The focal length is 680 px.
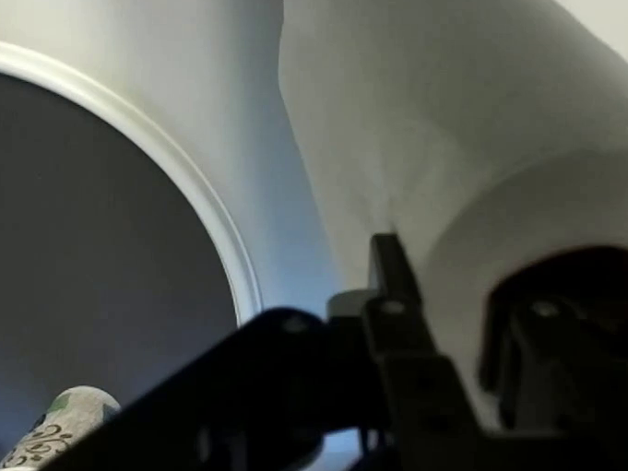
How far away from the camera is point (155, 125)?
0.476 m

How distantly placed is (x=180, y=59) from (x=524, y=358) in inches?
15.38

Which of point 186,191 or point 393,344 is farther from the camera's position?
point 186,191

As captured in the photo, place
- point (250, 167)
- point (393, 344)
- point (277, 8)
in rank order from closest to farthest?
point (393, 344)
point (277, 8)
point (250, 167)

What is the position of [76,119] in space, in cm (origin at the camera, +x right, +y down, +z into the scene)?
(-16.4, -8.0, 46.2)

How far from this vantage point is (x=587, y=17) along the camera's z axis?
1.497ft

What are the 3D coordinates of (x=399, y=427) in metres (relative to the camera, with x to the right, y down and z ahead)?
(0.011, 0.025, 0.089)

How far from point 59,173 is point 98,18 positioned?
112mm

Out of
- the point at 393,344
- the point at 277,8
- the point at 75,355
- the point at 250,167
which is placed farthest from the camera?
the point at 75,355

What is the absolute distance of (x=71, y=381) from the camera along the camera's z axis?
53.9cm

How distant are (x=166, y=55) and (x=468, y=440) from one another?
421mm

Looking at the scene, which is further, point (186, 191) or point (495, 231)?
point (186, 191)

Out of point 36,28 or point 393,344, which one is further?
point 36,28

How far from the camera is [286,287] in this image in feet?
1.731

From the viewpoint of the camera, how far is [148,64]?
0.464 meters

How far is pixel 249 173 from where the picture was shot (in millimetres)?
493

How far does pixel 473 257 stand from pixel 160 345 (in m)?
0.422

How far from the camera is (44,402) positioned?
0.546 meters

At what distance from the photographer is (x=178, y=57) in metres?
0.462

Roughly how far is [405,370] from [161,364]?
45.9cm

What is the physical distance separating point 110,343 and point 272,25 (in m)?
0.271

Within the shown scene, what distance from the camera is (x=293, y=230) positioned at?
1.675 feet

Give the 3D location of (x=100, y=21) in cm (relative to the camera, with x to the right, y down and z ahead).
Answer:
(-14.5, -14.6, 45.4)
